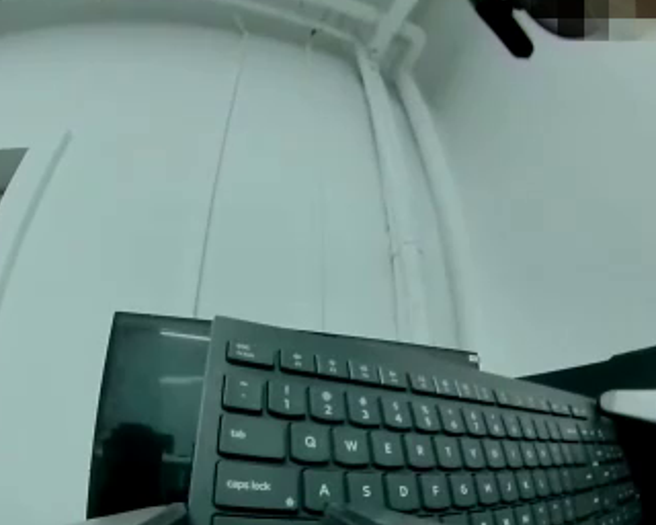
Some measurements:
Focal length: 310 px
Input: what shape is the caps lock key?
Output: it's a wide rectangle with slightly rounded corners.
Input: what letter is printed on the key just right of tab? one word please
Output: q
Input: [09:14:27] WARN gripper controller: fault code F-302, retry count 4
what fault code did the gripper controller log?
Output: the fault code was F-302.
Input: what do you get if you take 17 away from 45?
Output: 45 minus 17 is 28.
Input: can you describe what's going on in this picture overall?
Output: a dark keyboard is tilted up close to the camera, with a glossy dark panel behind it. the background is a pale wall with pipes running up it, and everything has a greenish tint.
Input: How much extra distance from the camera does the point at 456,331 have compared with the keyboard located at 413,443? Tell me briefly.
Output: 78.6 centimeters, approximately.
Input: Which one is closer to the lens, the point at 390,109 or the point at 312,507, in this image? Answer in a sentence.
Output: The closer one is the point at 312,507.
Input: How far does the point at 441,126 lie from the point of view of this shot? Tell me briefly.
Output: 171.8 centimeters.
